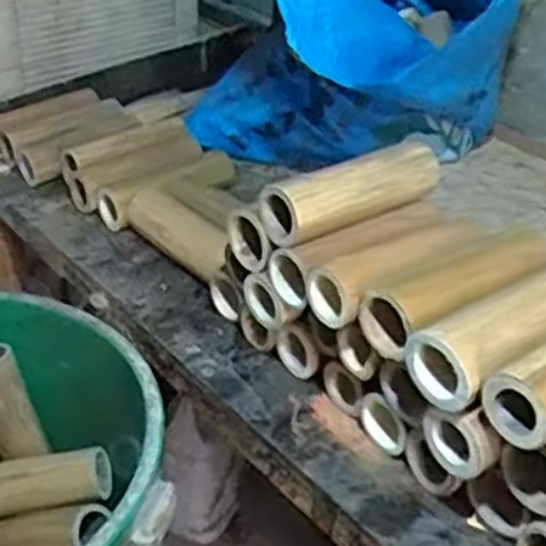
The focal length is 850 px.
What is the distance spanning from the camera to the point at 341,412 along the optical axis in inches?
31.02

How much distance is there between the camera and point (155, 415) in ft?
2.557

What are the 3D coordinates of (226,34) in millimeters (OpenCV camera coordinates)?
(-78, -409, 1427)

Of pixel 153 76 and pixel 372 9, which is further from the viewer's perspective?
pixel 153 76

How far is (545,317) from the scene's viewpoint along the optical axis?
2.151 ft

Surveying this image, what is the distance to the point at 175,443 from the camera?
4.082 ft

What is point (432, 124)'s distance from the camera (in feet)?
3.798

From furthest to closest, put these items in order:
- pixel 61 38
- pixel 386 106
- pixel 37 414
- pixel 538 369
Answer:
pixel 61 38 > pixel 386 106 > pixel 37 414 > pixel 538 369

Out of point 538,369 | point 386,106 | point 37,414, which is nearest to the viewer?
point 538,369

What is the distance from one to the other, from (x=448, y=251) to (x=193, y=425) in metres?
0.603

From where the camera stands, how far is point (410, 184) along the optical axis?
802 mm

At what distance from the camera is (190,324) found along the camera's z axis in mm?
902

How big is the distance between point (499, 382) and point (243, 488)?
2.659 feet

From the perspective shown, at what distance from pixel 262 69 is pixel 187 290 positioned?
38.1 centimetres

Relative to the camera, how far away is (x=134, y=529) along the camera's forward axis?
0.696 m

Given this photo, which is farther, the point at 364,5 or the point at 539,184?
the point at 539,184

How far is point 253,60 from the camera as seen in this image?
3.899ft

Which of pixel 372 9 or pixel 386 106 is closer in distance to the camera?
pixel 372 9

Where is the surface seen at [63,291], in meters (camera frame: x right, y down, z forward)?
(-0.383, 0.034, 1.539)

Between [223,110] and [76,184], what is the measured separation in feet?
0.791

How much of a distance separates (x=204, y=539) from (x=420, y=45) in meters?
0.782

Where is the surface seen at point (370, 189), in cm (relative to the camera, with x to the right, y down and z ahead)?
(8.6, -7.5, 76.0)

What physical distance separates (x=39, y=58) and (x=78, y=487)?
0.629 metres
